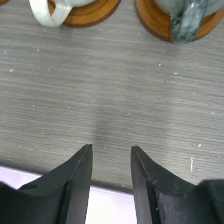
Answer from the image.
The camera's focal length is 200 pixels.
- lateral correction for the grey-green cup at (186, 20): right
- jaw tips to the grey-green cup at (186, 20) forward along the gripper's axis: 8.9 centimeters
